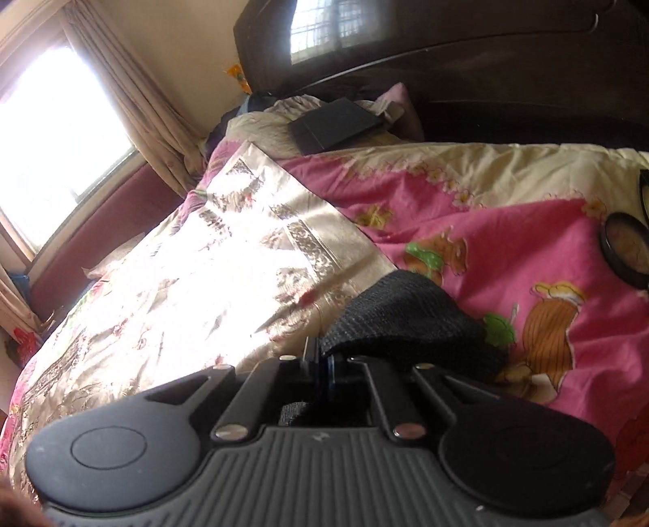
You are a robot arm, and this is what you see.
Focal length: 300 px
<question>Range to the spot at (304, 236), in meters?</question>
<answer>about 0.399 m</answer>
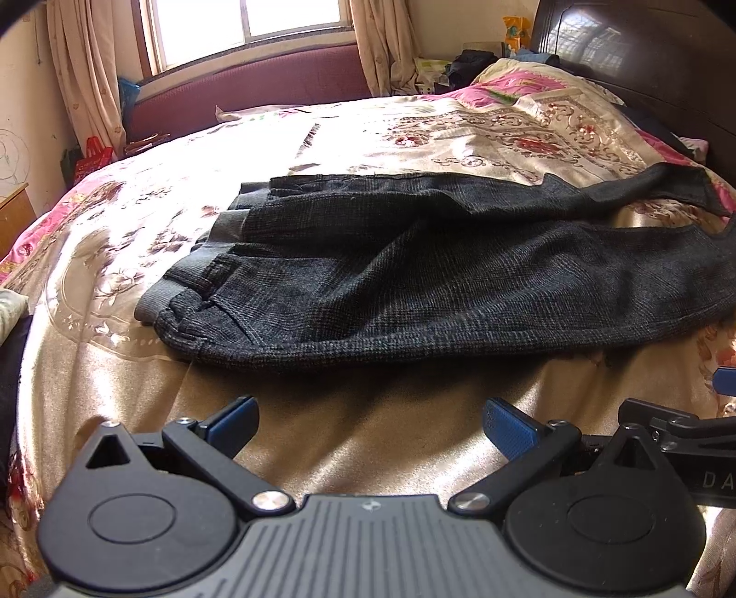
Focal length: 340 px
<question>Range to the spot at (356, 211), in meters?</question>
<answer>about 0.290 m</answer>
